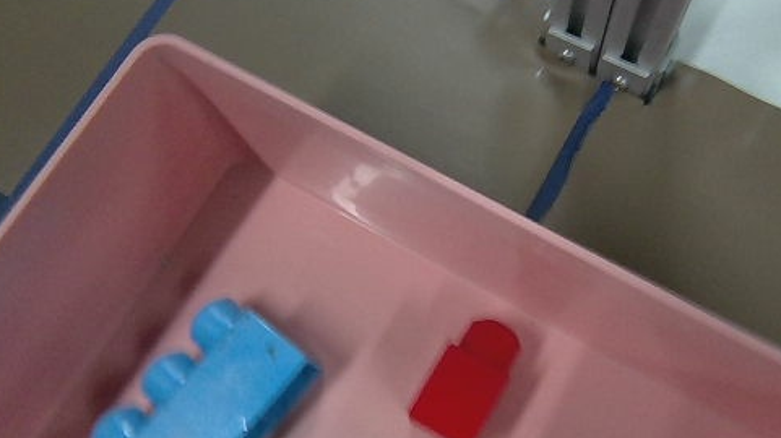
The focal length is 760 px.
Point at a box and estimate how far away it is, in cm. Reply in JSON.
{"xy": [198, 187], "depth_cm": 37.9}
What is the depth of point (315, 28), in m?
0.416
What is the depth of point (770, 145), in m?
0.382
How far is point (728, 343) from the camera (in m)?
0.258
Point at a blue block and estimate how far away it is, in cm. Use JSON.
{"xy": [221, 404], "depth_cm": 32.8}
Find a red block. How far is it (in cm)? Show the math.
Location: (463, 390)
Edge pixels: (437, 434), (500, 322)
Apparent size = √((500 - 437)² + (434 - 322)²) = 129 px
Real size ≈ 5.8 cm
Depth = focal length · real size / apparent size = 760 · 5.8 / 129 = 34.2 cm
